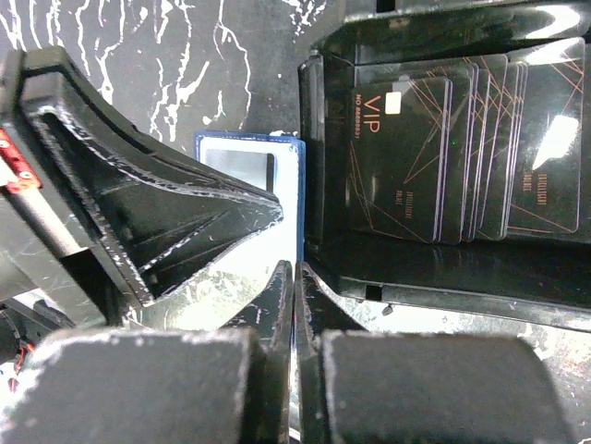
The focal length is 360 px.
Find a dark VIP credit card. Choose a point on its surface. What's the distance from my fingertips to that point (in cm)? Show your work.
Where the fingertips would meet: pixel (294, 273), depth ≈ 14.9 cm
Dark VIP credit card: pixel (399, 117), depth ≈ 19.5 cm
Forward = object depth - fingertip depth = 19.5 - 14.9 = 4.6 cm
Right of the fingertips ≈ 5.6 cm
Down from the fingertips ≈ -7.8 cm
Distance = √(forward² + right² + down²) = √(4.6² + 5.6² + (-7.8)²) = 10.6 cm
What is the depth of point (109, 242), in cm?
13.4
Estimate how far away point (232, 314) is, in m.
0.289
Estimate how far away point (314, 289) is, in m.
0.112
